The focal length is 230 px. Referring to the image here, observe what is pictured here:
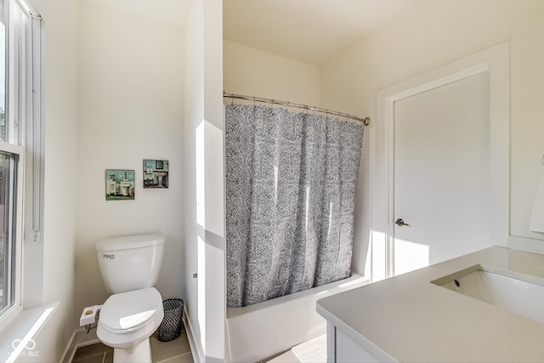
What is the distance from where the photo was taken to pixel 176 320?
1.80 meters

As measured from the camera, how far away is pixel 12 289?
1127 mm

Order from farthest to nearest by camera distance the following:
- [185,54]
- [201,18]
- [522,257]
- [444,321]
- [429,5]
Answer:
[185,54]
[429,5]
[201,18]
[522,257]
[444,321]

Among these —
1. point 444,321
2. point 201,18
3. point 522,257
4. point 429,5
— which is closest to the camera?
point 444,321

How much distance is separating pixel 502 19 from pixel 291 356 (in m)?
2.45

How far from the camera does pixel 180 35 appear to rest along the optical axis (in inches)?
81.2

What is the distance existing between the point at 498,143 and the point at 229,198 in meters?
1.64

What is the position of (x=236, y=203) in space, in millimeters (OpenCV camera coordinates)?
(-240, 150, 1545)

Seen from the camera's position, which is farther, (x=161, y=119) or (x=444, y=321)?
(x=161, y=119)

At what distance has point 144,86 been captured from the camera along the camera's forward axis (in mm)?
1938

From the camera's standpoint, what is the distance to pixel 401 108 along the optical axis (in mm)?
1873

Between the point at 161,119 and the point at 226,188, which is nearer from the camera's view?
the point at 226,188

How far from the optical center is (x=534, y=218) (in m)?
1.14

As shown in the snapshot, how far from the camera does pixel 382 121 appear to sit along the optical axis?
1944mm

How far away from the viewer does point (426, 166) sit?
172 cm

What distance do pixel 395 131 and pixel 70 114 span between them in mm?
2471

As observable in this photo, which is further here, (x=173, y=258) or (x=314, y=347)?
(x=173, y=258)

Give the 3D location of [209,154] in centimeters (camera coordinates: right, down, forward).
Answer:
(-36, -16, 131)

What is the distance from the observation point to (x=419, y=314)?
60 cm

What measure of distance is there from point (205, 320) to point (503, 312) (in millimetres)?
1306

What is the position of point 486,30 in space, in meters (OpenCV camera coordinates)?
(1.29, -0.91, 1.37)

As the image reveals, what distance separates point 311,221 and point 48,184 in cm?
169

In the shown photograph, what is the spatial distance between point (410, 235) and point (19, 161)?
8.37 feet
